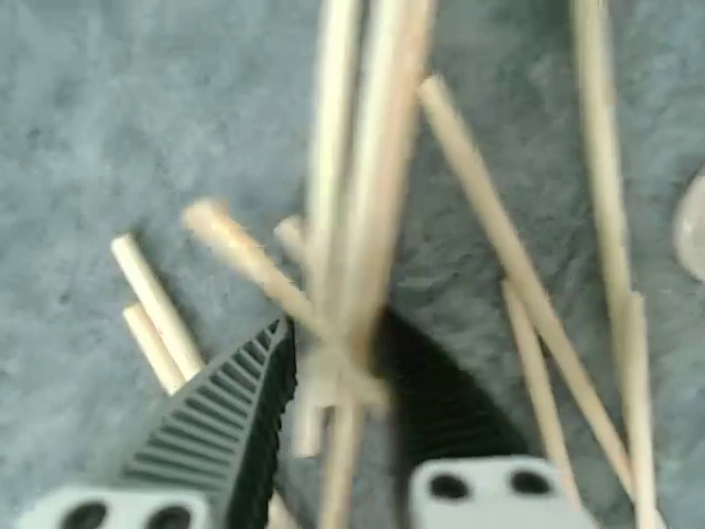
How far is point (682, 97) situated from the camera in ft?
0.396

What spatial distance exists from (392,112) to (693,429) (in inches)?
5.19

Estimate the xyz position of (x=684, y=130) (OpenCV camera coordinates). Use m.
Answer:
(0.082, -0.034, 0.123)

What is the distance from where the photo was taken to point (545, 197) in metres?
0.127

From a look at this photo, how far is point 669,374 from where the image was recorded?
0.472 feet

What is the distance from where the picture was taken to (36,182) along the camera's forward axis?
4.45 inches

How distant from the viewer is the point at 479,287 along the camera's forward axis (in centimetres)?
13.3

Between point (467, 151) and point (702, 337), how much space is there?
0.290 feet

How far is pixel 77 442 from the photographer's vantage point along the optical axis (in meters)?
0.134

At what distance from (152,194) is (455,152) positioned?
0.236 ft

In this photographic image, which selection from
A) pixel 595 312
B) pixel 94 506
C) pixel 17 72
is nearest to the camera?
pixel 94 506

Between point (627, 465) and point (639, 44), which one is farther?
point (627, 465)

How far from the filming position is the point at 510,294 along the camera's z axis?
0.435 feet

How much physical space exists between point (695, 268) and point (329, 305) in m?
0.098

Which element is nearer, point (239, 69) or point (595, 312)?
point (239, 69)

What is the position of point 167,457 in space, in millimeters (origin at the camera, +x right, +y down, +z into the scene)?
(-31, 32, 84)

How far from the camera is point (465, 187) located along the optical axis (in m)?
0.124

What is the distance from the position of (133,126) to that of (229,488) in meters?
0.079

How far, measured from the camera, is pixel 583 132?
0.122 m

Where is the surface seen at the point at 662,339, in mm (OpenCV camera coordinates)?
(87, 20, 140)

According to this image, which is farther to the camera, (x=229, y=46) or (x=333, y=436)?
(x=333, y=436)

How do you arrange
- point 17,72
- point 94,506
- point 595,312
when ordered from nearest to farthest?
point 94,506 → point 17,72 → point 595,312
